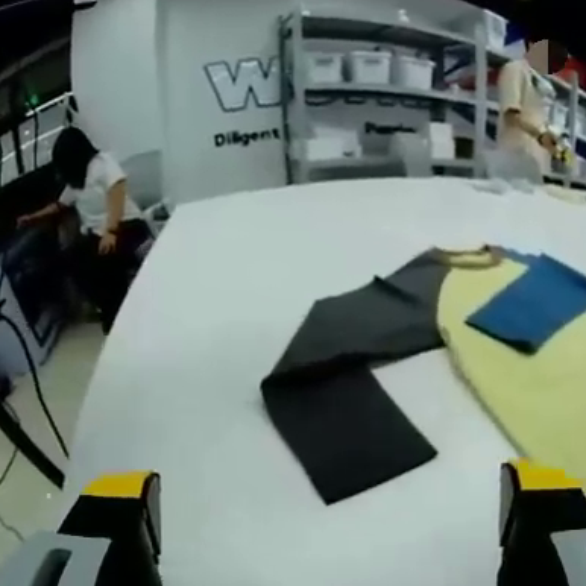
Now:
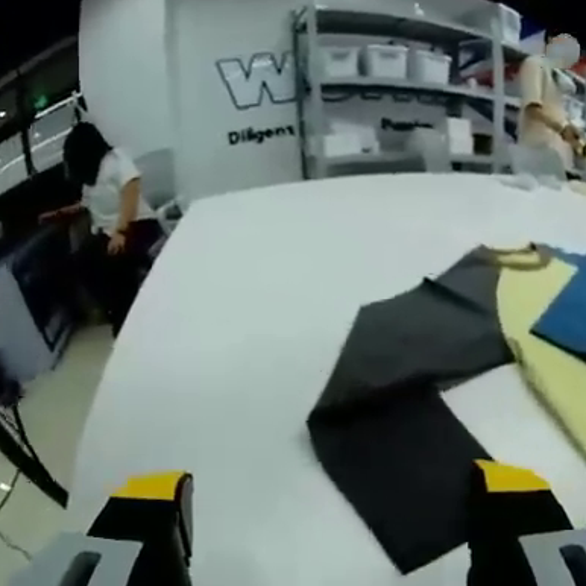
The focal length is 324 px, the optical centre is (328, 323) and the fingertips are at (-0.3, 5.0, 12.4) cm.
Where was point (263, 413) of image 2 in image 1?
[227, 385]
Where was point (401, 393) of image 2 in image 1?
[338, 370]
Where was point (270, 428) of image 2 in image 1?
[230, 397]
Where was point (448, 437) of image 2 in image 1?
[375, 405]
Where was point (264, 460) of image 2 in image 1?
[225, 420]
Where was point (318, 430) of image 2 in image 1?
[270, 396]
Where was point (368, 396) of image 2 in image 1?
[308, 371]
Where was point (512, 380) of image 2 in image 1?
[440, 362]
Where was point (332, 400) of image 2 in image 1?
[279, 373]
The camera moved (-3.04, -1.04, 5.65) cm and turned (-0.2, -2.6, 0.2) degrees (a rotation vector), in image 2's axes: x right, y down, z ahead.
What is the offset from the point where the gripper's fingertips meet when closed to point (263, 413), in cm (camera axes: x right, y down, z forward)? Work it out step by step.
Match in image 1: (227, 385)
Lens distortion: small
Corrected for the turn = (227, 385) rotated by (0.2, 2.6, -0.2) degrees = (243, 383)
Disparity in y = 383 − 413 = -30 px
Pixels from centre = 383 − 323 = 60 px
Depth = (focal length × move down − pixels from centre × move ahead) / disparity = (324 × (-1.04) − 60 × 5.65) / (-30) = (-336.96 − 339) / (-30) = -675.96 / (-30) = 22.5 cm
Right of the camera ≈ -4.7 cm
Down from the camera ≈ 6.6 cm
Offset = (right, down, depth) − fingertips = (-4.7, 6.6, 22.5) − (-0.3, 5.0, 12.4) = (-4.4, 1.6, 10.1) cm
Between the fingers? no
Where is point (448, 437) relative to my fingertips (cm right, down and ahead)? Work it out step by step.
Match in image 1: (375, 405)
Lens distortion: too large to triangulate
Estimated depth ≈ 19.3 cm
Right of the camera ≈ 7.9 cm
Down from the camera ≈ 7.5 cm
Offset = (right, down, depth) − fingertips = (7.9, 7.5, 19.3) − (-0.3, 5.0, 12.4) = (8.2, 2.5, 6.9) cm
Between the fingers? no
